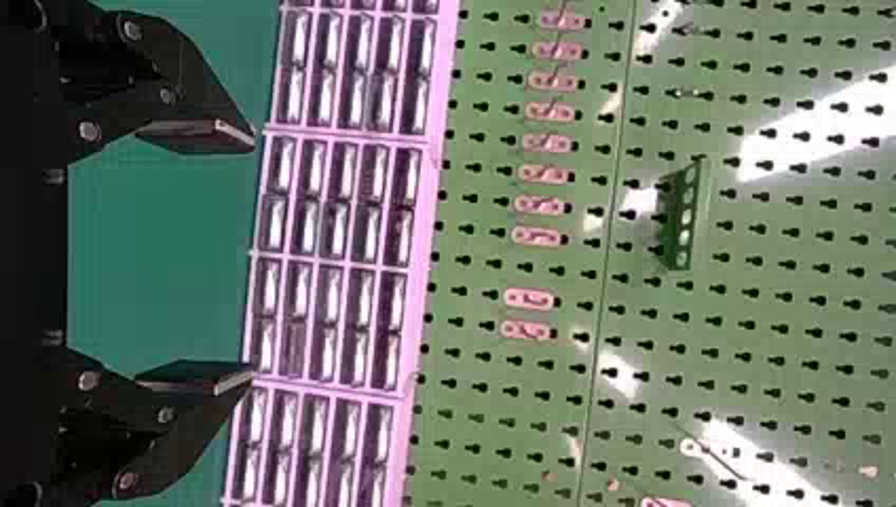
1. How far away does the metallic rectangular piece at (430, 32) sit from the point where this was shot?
58.2 centimetres.
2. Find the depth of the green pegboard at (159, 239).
46.8 centimetres.
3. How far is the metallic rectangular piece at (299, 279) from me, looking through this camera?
59.3 centimetres.
